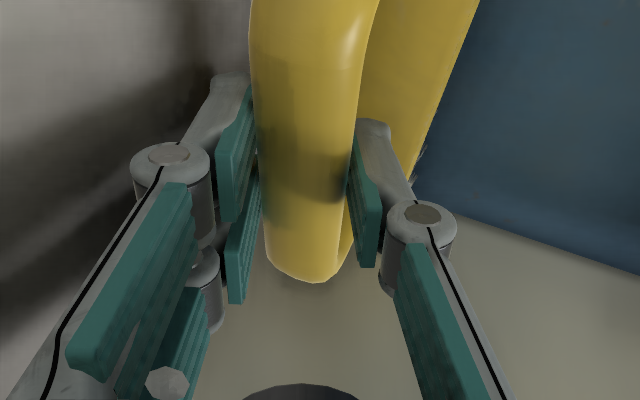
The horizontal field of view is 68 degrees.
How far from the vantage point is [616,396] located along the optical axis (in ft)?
0.589

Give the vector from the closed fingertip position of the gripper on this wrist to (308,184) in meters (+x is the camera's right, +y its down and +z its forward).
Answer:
(0.002, 0.003, -0.007)

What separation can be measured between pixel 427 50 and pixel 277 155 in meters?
0.055

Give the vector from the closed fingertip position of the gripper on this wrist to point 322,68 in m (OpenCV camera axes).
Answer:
(0.006, -0.020, -0.035)

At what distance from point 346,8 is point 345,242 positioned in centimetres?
10.8

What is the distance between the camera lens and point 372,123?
0.137m

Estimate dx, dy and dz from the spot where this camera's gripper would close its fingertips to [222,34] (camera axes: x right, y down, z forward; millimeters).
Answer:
(-24, -41, 6)

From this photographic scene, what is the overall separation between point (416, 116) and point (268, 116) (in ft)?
0.201

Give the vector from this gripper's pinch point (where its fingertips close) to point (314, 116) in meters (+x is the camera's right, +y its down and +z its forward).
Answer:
(0.004, -0.011, -0.026)

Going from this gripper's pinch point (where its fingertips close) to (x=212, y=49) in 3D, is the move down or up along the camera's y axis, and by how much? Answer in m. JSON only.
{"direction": "up", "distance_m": 0.036}

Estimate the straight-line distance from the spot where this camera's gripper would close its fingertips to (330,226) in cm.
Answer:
2.0

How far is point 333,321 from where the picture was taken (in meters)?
0.194

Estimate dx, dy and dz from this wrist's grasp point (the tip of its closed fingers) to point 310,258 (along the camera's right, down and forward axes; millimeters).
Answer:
(2, 27, 21)

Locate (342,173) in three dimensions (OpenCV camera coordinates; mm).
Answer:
(6, -7, 125)

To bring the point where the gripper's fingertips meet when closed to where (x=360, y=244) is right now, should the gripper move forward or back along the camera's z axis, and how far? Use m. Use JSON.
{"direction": "back", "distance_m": 0.020}

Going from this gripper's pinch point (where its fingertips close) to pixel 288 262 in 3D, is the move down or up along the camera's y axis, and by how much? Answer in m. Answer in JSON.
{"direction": "down", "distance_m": 0.029}

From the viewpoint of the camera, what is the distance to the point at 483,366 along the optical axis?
7.0 cm

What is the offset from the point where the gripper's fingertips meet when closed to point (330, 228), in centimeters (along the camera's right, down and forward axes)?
(0.8, 1.6, 1.0)

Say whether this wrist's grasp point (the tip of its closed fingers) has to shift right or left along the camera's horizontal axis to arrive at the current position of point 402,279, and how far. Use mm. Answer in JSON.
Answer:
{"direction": "right", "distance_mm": 22}

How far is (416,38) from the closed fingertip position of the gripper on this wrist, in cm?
5.1
